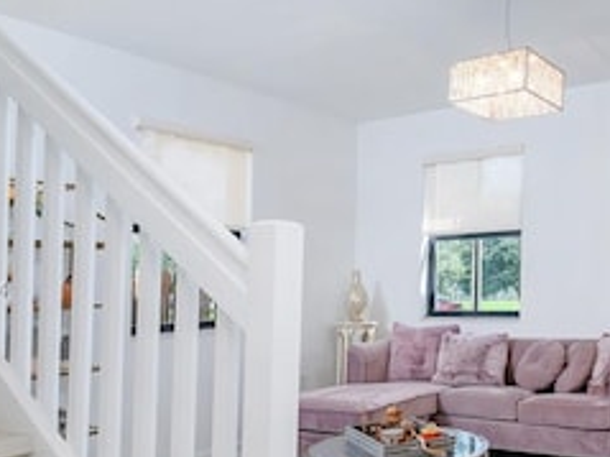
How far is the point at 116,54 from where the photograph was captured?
4839 mm

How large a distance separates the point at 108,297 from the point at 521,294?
13.4 ft

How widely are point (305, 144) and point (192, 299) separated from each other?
4419 millimetres

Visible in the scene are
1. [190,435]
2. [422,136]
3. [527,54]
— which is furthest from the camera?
[422,136]

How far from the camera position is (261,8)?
4.06 meters

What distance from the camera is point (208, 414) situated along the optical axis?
188 inches

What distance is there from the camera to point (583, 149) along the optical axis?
15.9ft

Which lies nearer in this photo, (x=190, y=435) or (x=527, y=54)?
(x=190, y=435)

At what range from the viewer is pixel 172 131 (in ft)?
16.7

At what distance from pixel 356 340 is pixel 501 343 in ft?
4.59

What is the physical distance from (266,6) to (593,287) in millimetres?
2869

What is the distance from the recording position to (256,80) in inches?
208

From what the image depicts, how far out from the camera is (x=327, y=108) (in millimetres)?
5910

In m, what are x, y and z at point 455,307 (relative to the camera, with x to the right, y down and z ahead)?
(1.27, 0.67, 5.57)

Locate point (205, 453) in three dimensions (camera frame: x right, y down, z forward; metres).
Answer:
(-0.61, 1.51, 4.76)

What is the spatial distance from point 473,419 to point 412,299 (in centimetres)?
162

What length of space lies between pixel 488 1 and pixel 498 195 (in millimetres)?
2118

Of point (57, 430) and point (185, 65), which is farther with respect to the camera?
point (185, 65)

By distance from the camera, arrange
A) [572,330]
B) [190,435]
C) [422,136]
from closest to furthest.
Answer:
[190,435]
[572,330]
[422,136]

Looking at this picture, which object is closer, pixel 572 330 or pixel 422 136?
pixel 572 330

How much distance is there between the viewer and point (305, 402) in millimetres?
4340

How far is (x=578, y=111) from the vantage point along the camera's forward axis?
16.0 ft

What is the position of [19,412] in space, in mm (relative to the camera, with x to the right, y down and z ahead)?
(-606, 424, 1737)
